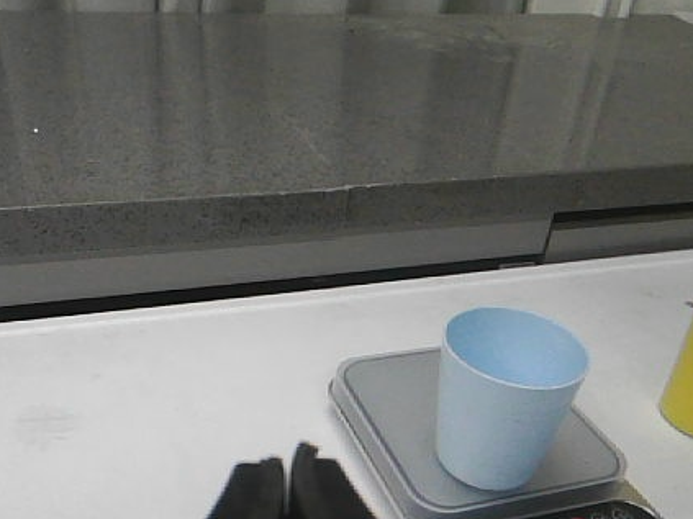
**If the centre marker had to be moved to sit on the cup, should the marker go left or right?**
right

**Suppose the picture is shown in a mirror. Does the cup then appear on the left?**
yes

